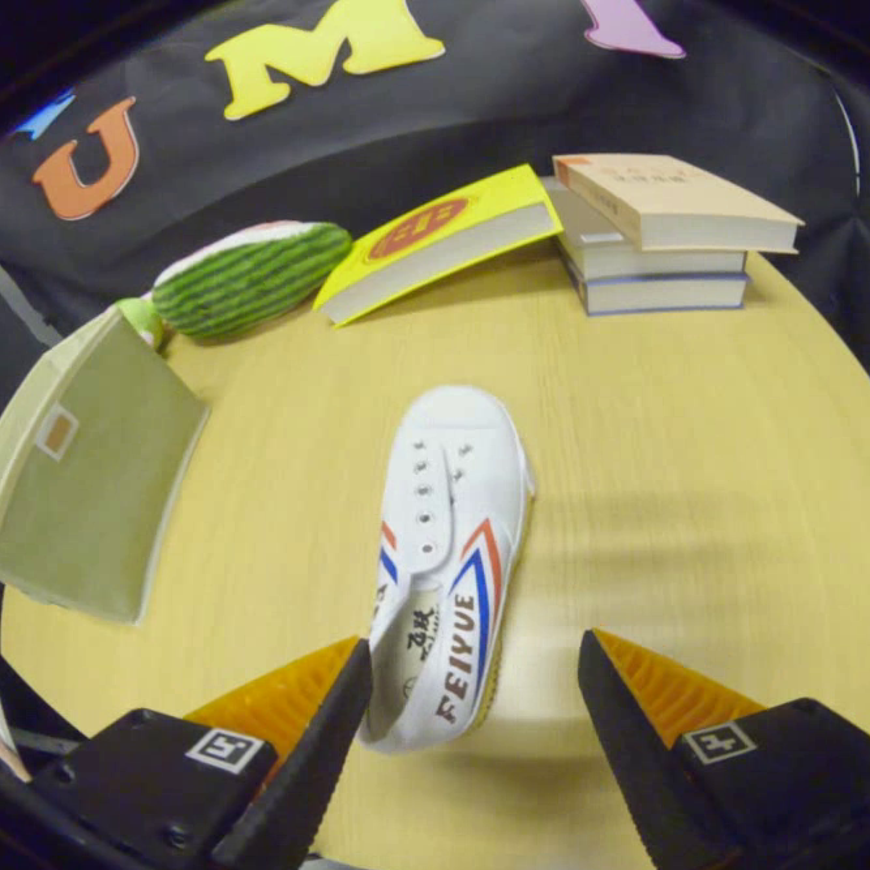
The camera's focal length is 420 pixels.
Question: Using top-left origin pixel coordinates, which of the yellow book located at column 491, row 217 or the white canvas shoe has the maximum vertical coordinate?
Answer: the white canvas shoe

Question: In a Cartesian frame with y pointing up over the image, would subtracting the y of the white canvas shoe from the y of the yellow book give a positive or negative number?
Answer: positive

